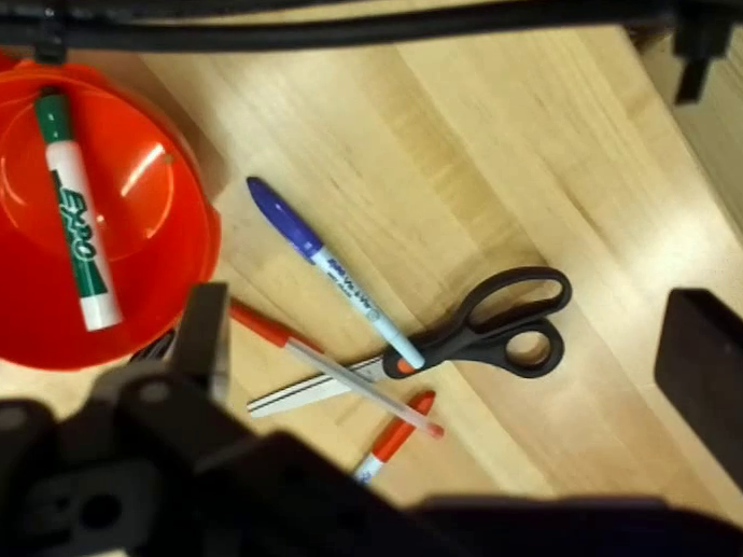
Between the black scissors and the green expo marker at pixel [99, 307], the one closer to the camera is the green expo marker.
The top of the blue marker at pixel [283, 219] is 0.8in above the table.
